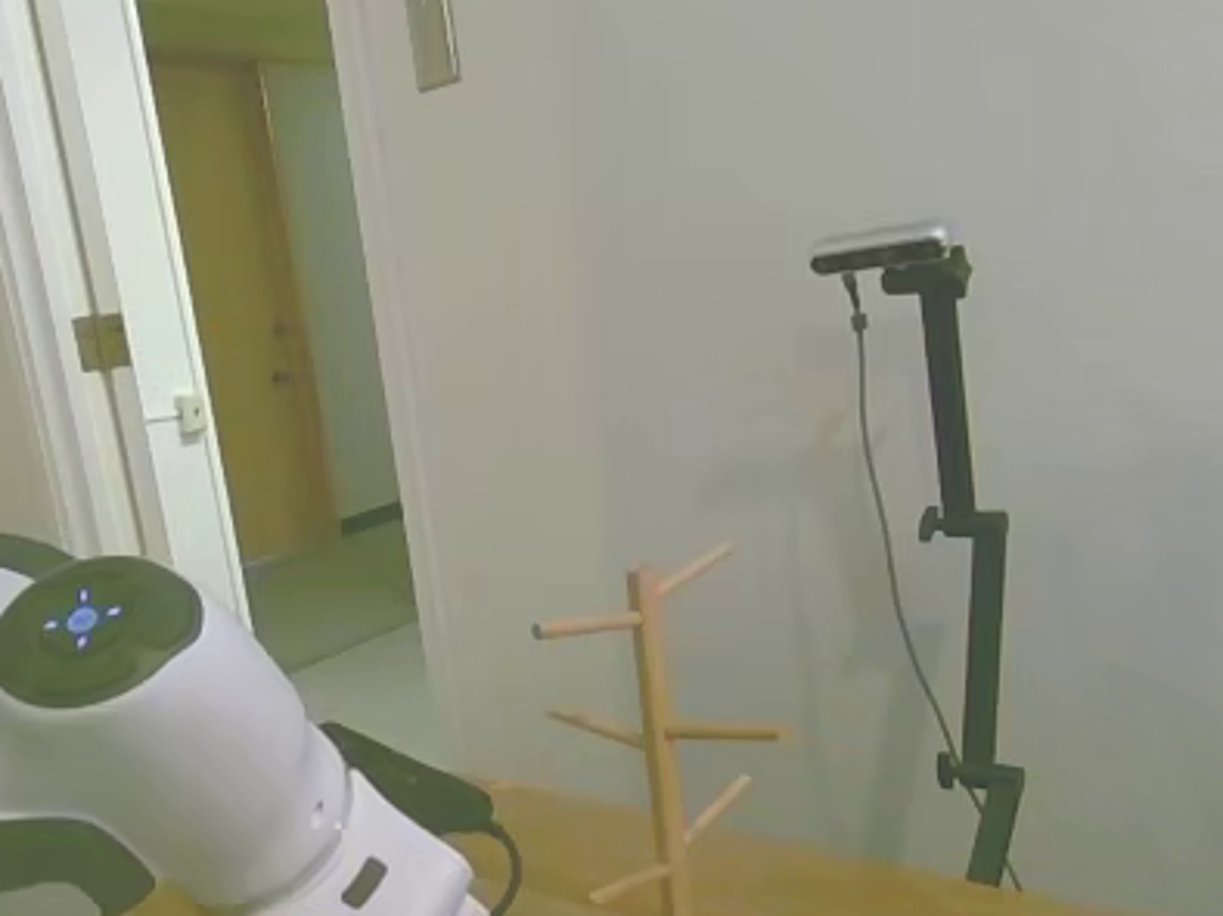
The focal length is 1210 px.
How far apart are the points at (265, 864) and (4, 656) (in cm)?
12.9
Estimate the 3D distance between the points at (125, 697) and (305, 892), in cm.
13.0
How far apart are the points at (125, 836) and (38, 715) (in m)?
0.062
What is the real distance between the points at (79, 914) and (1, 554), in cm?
16.3
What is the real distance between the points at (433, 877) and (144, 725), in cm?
14.2
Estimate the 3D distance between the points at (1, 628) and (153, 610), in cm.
5.4
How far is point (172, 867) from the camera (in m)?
0.458
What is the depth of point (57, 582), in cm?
42.3
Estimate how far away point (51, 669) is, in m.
0.395
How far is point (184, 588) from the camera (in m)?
0.421
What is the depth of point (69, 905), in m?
0.431
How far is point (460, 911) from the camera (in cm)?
50.0
